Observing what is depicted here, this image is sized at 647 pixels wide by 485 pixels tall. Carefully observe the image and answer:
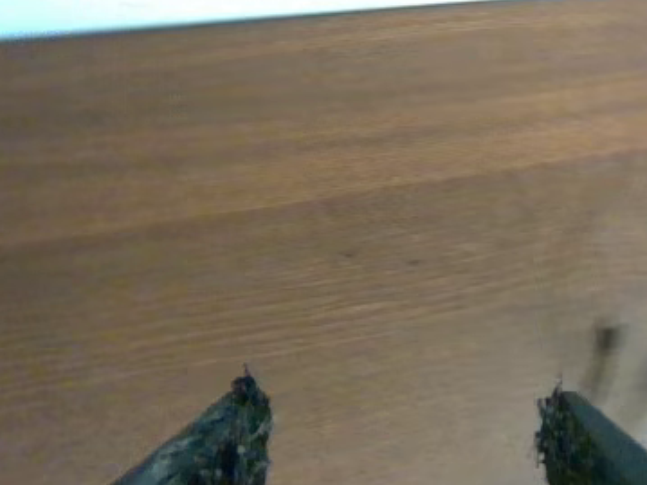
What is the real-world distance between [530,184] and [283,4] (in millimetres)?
237

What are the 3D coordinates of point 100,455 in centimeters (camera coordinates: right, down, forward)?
(-13.7, 13.2, 39.9)

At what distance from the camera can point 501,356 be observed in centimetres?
41.5

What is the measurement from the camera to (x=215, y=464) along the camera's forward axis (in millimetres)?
74

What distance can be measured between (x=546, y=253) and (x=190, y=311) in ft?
0.858

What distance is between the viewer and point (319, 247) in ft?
1.399

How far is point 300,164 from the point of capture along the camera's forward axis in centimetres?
43.7

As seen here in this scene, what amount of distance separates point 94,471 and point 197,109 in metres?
0.249

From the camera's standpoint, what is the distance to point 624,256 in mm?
432

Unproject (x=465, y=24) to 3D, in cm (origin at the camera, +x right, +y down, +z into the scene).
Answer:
(11.7, -18.1, 46.4)

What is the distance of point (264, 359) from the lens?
0.412 m

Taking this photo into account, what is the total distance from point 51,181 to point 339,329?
221 millimetres

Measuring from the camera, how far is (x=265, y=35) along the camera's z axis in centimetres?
45.6

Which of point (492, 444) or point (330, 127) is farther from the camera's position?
point (330, 127)

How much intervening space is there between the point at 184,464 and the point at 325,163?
0.376 meters

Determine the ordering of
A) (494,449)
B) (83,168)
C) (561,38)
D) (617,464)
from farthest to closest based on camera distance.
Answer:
(561,38) > (83,168) > (494,449) > (617,464)

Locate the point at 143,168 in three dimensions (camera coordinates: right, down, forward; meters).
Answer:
(-0.124, -0.053, 0.433)

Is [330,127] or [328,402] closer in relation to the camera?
[328,402]

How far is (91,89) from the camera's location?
0.443 m

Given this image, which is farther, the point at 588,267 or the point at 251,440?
the point at 588,267

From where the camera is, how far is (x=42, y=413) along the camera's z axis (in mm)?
403

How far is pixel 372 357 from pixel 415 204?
4.56 inches

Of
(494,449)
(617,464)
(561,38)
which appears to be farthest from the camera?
(561,38)
